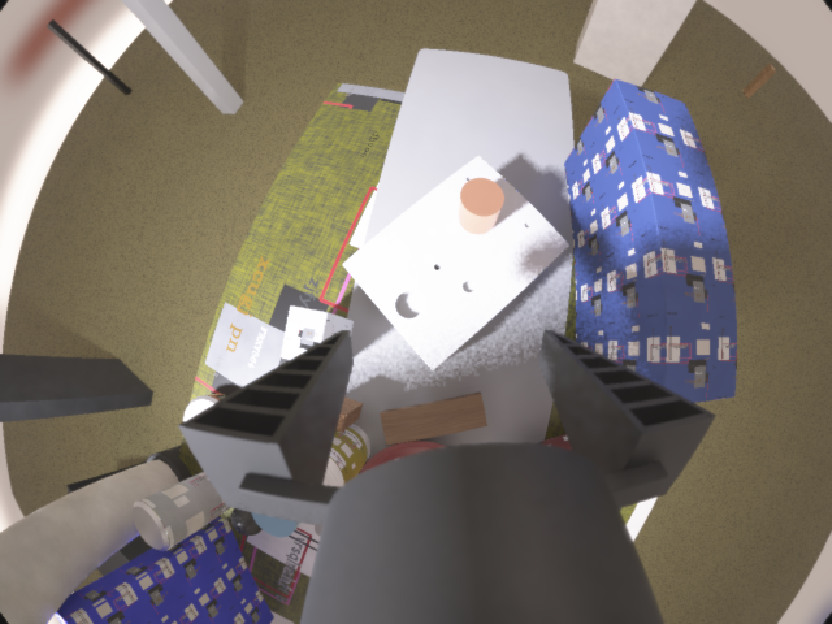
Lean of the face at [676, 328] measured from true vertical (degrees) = 90
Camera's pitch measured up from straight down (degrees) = 8
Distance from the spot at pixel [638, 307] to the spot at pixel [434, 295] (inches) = 5.9
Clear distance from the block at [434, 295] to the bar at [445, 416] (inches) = 1.3
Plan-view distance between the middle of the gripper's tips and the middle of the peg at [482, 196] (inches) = 4.2
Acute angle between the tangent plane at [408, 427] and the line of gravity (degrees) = 90
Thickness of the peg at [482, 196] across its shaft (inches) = 1.2
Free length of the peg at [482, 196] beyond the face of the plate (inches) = 1.4
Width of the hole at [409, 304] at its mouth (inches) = 0.8
